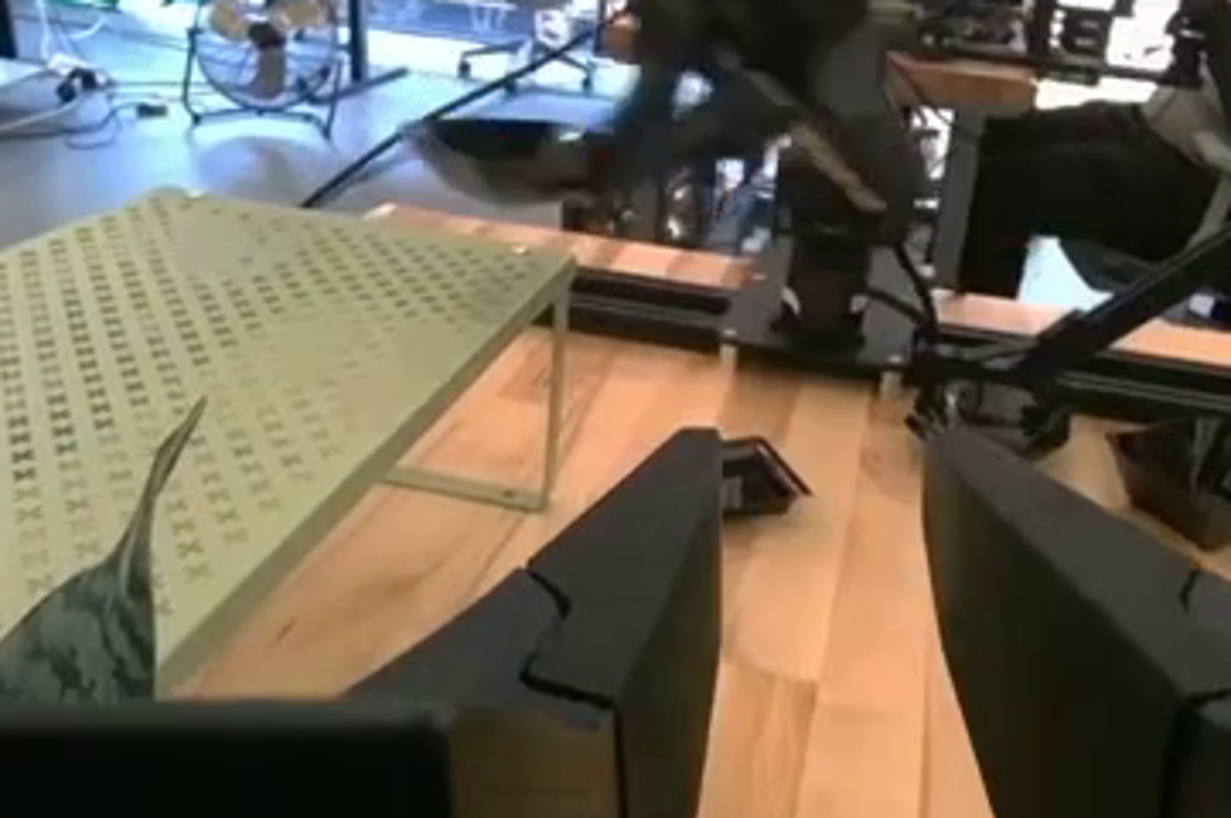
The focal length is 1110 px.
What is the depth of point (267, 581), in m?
0.287
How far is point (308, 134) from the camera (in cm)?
403.4
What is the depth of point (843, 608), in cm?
50.3
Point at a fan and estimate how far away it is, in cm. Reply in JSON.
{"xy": [264, 25], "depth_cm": 415.5}
